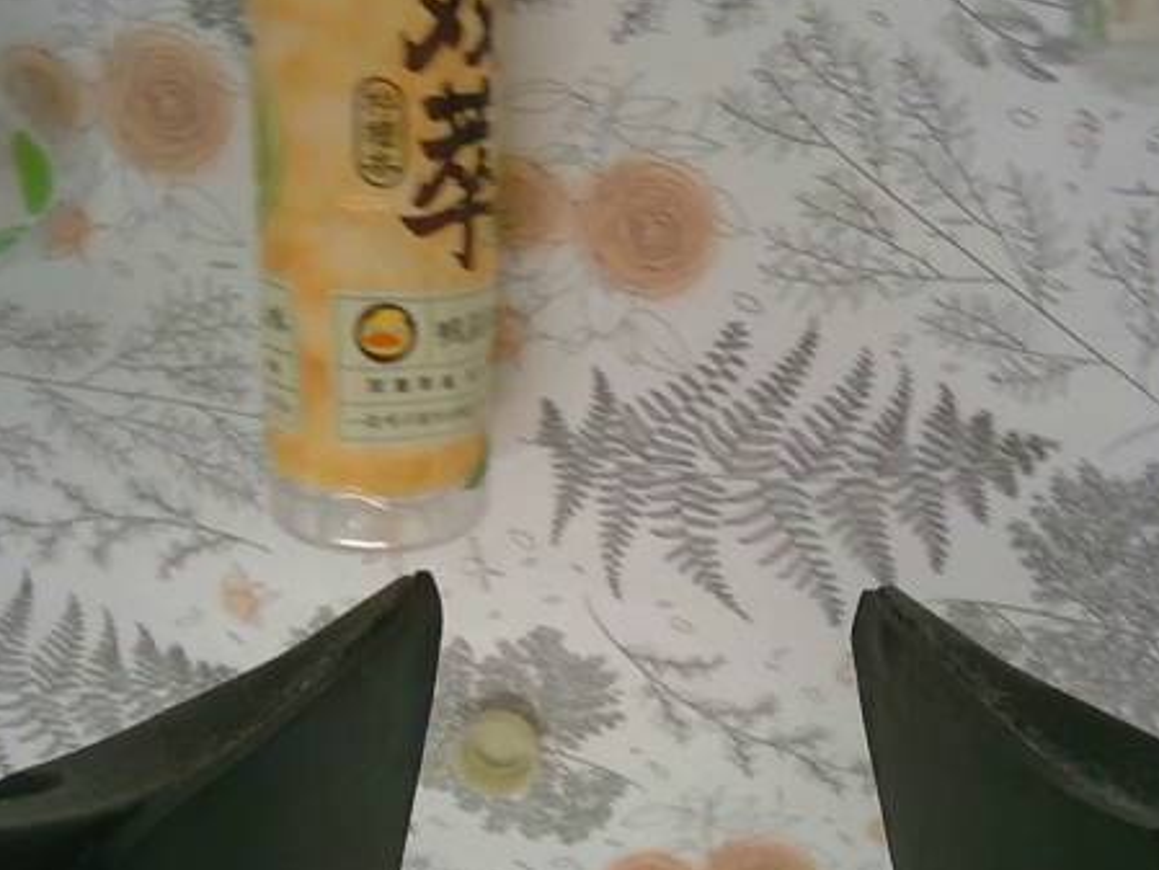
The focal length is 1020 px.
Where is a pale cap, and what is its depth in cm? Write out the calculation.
Location: (499, 747)
Edge pixels: (458, 752), (535, 752)
Span in the image = 535 - 458 = 77 px
Real span ≈ 2.9 cm
Depth = focal length · real span / span in the image = 1020 · 2.9 / 77 = 38.4 cm
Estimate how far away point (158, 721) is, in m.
0.091
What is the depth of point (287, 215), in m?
0.245
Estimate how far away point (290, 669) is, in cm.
10.5
